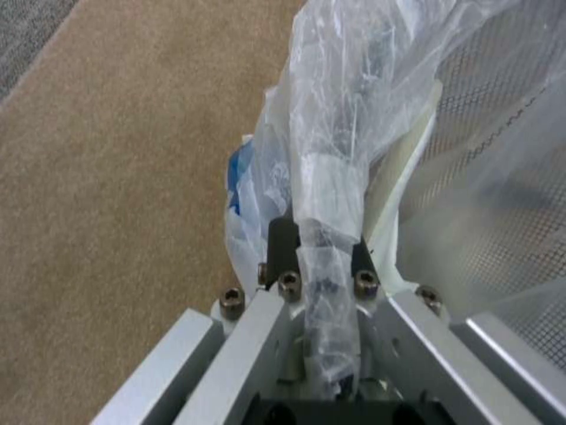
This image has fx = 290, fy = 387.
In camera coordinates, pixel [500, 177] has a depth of 19.7 cm.
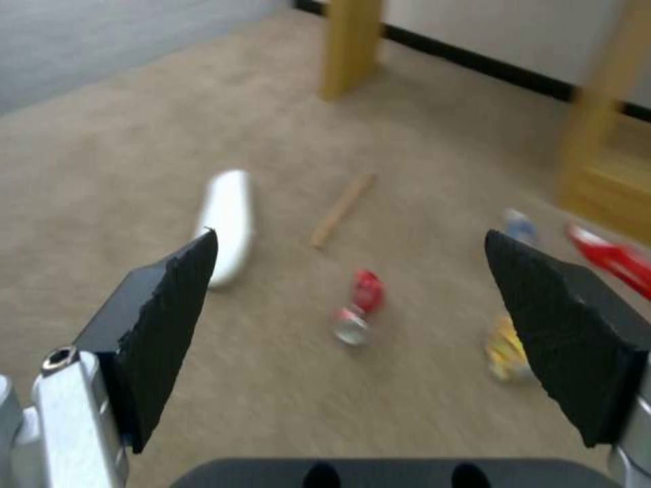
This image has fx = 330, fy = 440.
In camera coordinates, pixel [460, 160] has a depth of 86.9 cm.
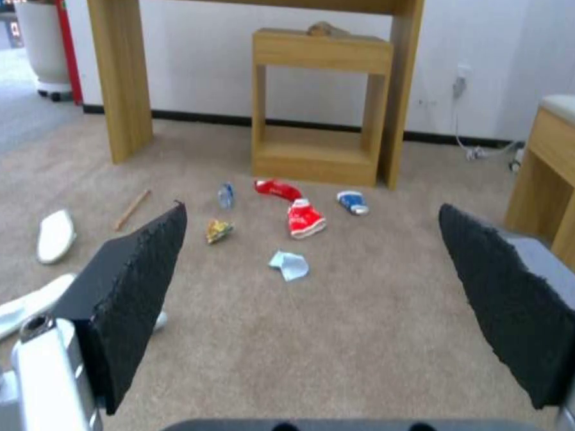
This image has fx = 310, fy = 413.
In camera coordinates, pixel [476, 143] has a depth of 197.6 cm.
